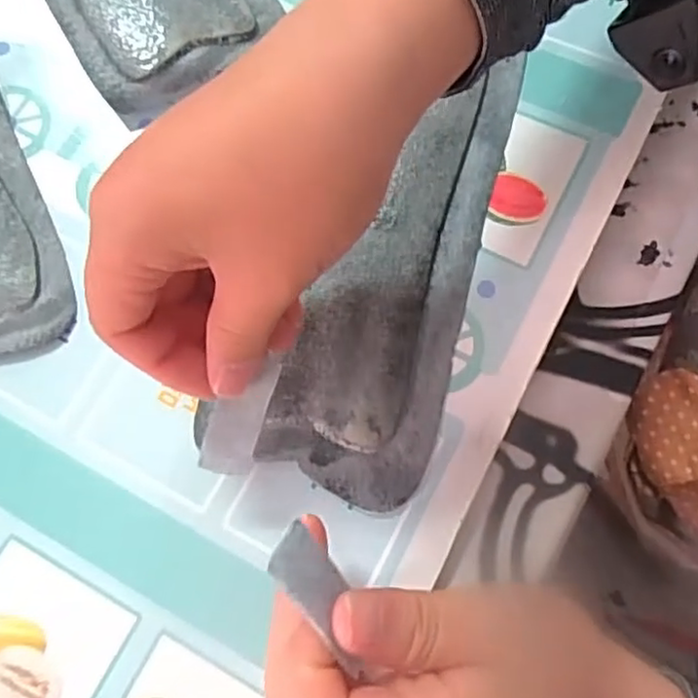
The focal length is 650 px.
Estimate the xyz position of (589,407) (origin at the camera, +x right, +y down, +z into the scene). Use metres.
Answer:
(0.102, 0.024, 0.272)

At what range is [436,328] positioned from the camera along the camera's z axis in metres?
0.28

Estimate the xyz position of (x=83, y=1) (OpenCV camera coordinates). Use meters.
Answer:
(-0.128, -0.169, 0.313)

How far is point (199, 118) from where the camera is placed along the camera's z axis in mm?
174

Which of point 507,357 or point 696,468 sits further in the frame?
point 696,468

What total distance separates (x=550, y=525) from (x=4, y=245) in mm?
264

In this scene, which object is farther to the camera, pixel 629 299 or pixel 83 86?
pixel 83 86

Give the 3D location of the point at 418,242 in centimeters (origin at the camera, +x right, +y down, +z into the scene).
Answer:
(3.1, -4.7, 28.2)

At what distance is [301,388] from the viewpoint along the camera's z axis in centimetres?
27.3

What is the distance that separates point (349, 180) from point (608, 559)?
1.311 ft

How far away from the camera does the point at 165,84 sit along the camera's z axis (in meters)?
0.31

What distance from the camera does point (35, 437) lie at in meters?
0.28

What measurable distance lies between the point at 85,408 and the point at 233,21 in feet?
0.63

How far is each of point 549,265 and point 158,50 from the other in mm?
207

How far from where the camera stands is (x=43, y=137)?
1.041 feet

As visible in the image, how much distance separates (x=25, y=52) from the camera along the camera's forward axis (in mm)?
322

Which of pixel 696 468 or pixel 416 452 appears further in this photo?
pixel 696 468

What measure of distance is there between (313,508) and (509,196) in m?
0.16

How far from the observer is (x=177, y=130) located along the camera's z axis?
0.577ft

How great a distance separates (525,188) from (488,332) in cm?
7.0

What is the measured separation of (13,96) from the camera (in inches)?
12.61
